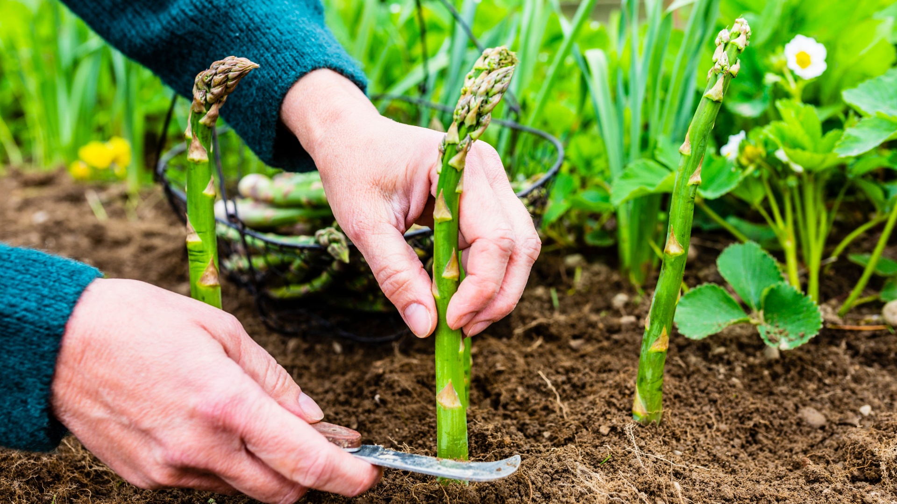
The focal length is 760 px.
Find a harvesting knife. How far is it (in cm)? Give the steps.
Position in the image: (414, 459)
Opposite edges: (311, 425), (512, 473)
Apparent size = √((512 - 311)² + (473 - 425)²) = 207 px
Physical size ≈ 9.6 cm
Distance from the camera = focal length × physical size / apparent size = 760 × 9.6 / 207 = 35.2 cm
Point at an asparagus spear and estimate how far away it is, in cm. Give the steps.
Position in the image: (448, 248)
Opposite edges: (440, 456), (487, 50)
Apparent size = √((487 - 440)² + (456 - 50)²) = 409 px
Physical size ≈ 19.1 cm
Distance from the camera = focal length × physical size / apparent size = 760 × 19.1 / 409 = 35.5 cm
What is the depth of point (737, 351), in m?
0.52
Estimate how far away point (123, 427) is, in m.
0.33
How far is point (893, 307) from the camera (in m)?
0.53
